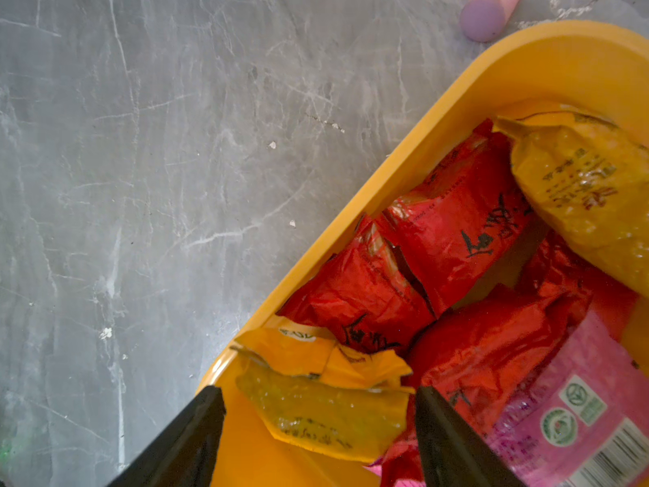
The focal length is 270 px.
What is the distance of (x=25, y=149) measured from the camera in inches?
7.42

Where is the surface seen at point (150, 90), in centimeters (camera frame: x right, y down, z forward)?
(-12.2, -9.9, 18.6)

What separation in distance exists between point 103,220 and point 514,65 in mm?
247

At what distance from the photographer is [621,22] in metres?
0.174

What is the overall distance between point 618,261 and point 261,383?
14.4 cm

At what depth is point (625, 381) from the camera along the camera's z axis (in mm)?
120

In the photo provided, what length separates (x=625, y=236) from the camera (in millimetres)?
108

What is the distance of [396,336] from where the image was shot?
0.410ft

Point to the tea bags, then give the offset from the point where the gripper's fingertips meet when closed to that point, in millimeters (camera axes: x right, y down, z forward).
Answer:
(442, 236), offset (58, -54, 35)

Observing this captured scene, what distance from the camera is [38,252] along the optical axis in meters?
0.184

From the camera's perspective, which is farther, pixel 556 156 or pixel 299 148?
pixel 299 148

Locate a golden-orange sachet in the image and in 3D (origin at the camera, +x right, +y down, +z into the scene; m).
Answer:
(600,203), at (0.103, -0.014, 0.107)

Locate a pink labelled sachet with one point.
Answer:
(591, 405)

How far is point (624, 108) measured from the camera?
0.119m

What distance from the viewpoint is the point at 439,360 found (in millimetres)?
114

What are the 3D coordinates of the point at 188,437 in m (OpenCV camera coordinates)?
(-0.036, 0.048, 0.070)

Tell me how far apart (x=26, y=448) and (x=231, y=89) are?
0.270m

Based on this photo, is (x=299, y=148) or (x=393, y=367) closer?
(x=393, y=367)

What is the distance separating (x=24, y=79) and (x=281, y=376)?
0.908ft

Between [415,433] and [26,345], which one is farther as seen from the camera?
[26,345]
